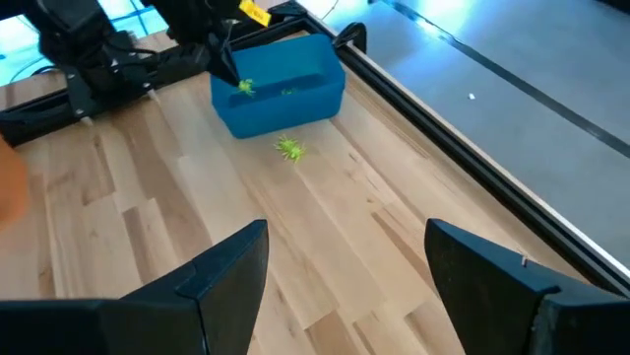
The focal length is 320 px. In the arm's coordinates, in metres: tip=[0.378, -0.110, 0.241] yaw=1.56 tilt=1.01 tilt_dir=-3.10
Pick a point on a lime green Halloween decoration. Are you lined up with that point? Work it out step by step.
Lime green Halloween decoration: pixel (287, 146)
Going straight down, the gripper lands at: (354, 352)
Gap right in the picture ~ -0.080 m
Gap up in the picture ~ 0.261 m
Picture right, in the arm's axes = (cos(yaw), sin(yaw)) = (cos(1.56), sin(1.56)) = (0.011, 1.000)
Picture up, in the arm's axes = (-sin(yaw), cos(yaw)) = (-1.000, 0.011)
Move = gap right * picture right + gap up * picture up = -0.080 * (0.011, 1.000) + 0.261 * (-1.000, 0.011) = (-0.262, -0.077) m
New position = tip + move = (0.378, -0.110) + (-0.262, -0.077) = (0.116, -0.187) m
Length of the move = sqrt((-0.262)**2 + (-0.077)**2) = 0.273 m
Lined up (within 0.02 m)? 0.273 >= 0.02, so no
